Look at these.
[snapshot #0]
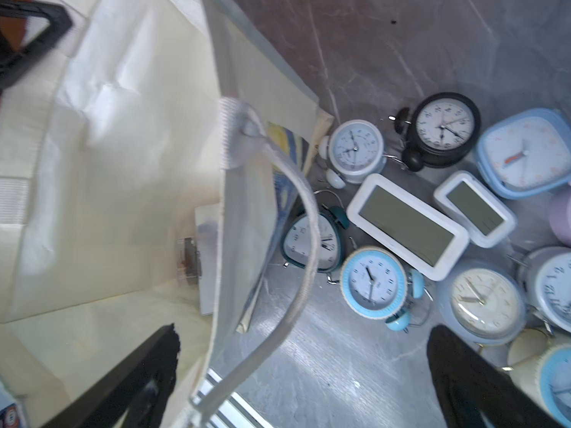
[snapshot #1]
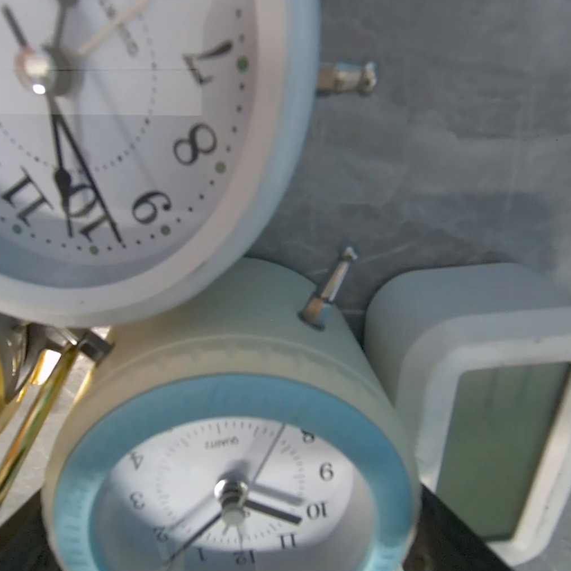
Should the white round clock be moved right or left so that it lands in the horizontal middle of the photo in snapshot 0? left
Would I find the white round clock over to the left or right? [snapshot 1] left
